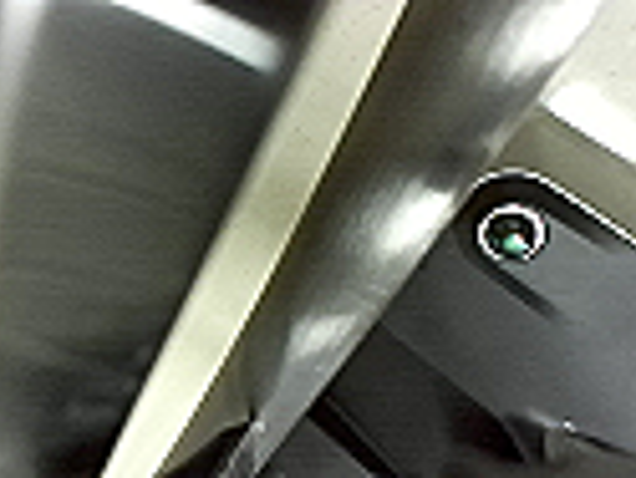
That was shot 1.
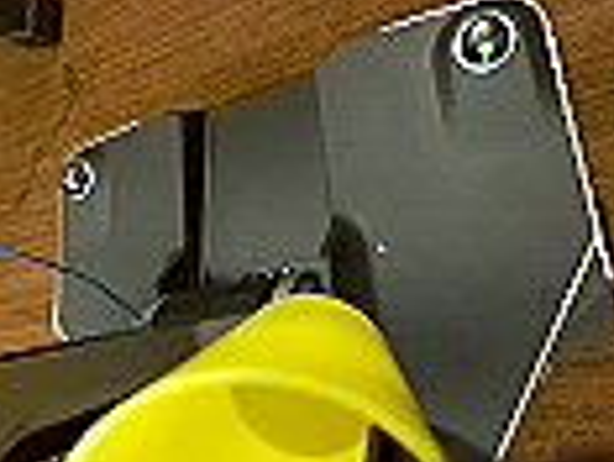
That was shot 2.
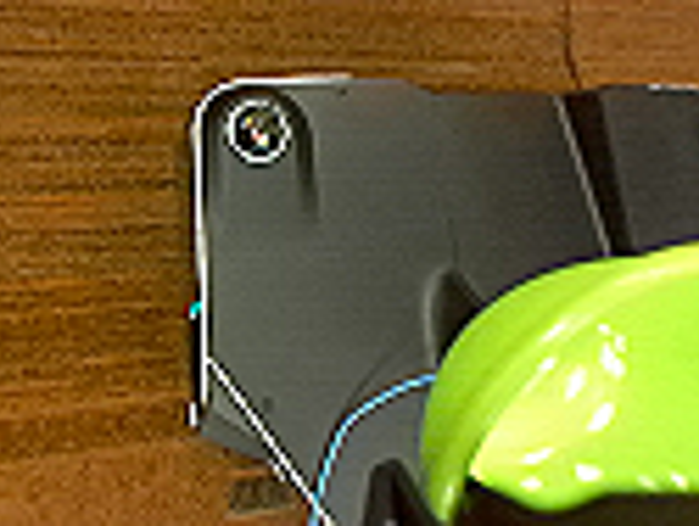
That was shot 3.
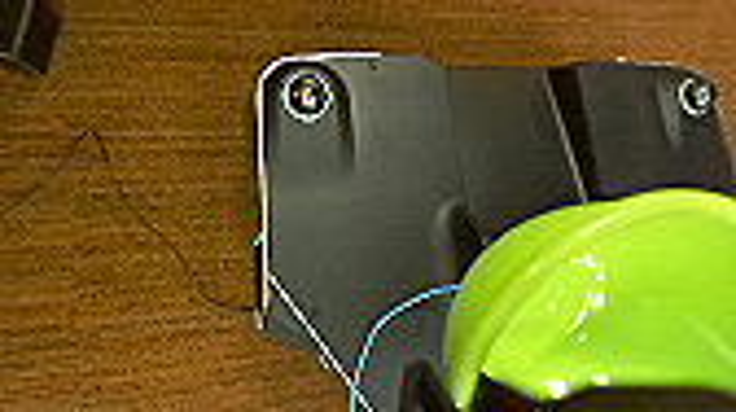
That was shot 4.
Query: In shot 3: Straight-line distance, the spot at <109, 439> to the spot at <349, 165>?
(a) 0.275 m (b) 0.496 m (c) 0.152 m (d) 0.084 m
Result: b
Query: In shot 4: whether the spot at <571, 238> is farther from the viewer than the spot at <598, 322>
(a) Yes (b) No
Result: b
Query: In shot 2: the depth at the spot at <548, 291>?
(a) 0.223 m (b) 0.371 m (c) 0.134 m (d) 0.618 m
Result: b
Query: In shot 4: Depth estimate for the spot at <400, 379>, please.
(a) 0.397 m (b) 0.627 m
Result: a
